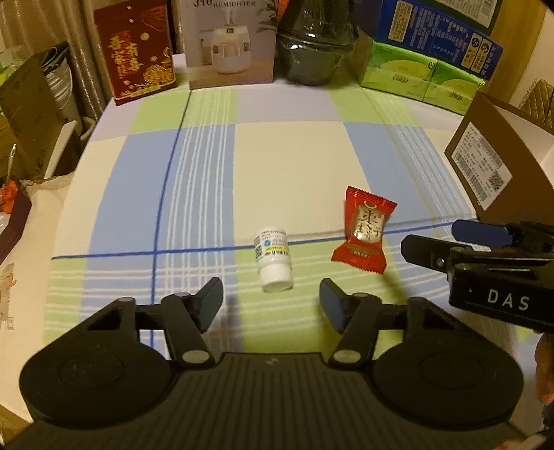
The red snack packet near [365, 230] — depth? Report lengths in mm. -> 208 mm.
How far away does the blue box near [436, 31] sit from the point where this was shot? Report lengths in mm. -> 267 mm.
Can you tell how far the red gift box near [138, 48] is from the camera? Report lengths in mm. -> 259 mm.
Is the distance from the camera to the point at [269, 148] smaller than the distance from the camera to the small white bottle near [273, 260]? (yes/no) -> No.
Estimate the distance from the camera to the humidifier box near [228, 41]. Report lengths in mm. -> 291 mm.
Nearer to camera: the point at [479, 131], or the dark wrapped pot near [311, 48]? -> The point at [479, 131].
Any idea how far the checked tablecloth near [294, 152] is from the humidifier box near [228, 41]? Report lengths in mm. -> 191 mm.
